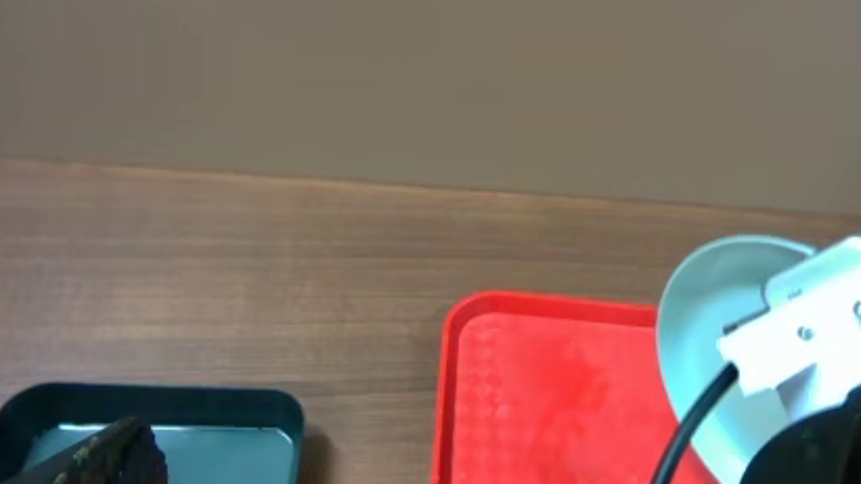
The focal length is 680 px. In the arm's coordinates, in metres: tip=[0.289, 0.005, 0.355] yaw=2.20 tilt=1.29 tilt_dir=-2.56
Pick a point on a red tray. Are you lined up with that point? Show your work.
Red tray: at (556, 420)
Where the gripper would land, going straight down: below the image
Error right in the image ~ 0.097 m
Error up in the image ~ 0.227 m
Image right, in the arm's axes = (cos(yaw), sin(yaw)) = (cos(2.20), sin(2.20)) = (-0.589, 0.808)
Image up, in the arm's axes = (-sin(yaw), cos(yaw)) = (-0.808, -0.589)
Move = error right * image right + error up * image up = 0.097 * (-0.589, 0.808) + 0.227 * (-0.808, -0.589) = (-0.241, -0.055) m
Target = tip + move = (0.289, 0.005) + (-0.241, -0.055) = (0.048, -0.050) m
Length of the move = sqrt((-0.241)**2 + (-0.055)**2) = 0.247 m
Lined up (within 0.02 m)? 0.247 >= 0.02, so no
